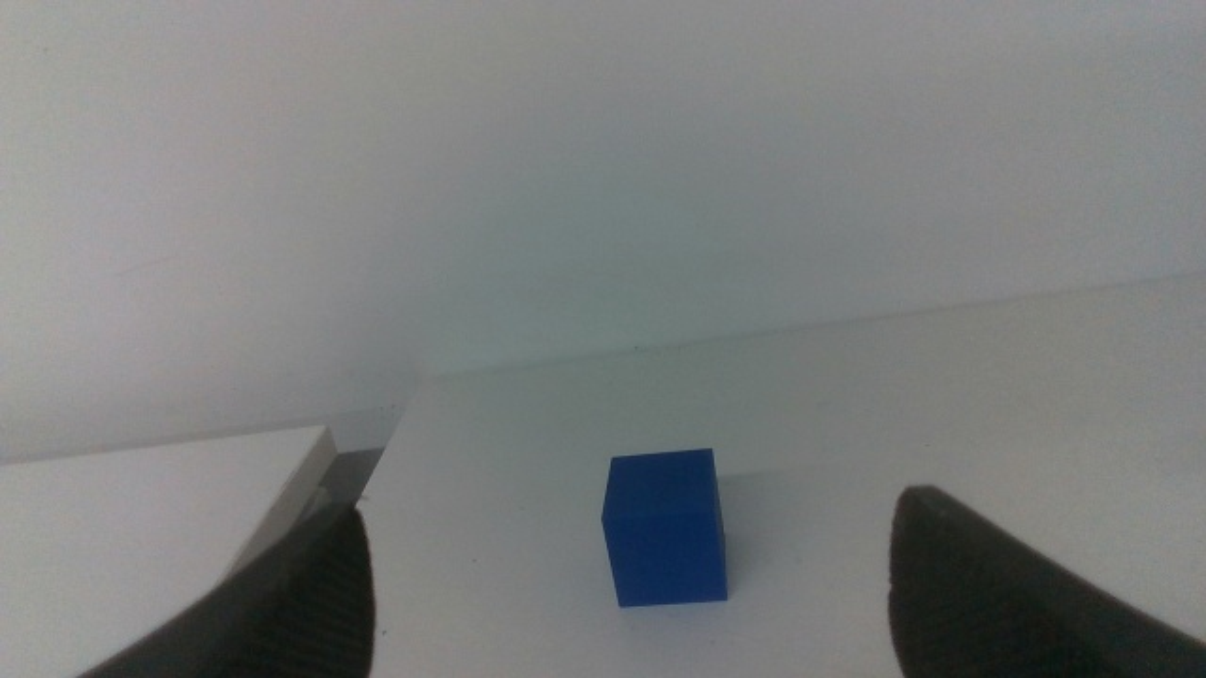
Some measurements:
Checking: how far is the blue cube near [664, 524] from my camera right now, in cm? The blue cube near [664, 524] sits about 37.1 cm away.
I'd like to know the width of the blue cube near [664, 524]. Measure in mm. Roughly 51 mm.
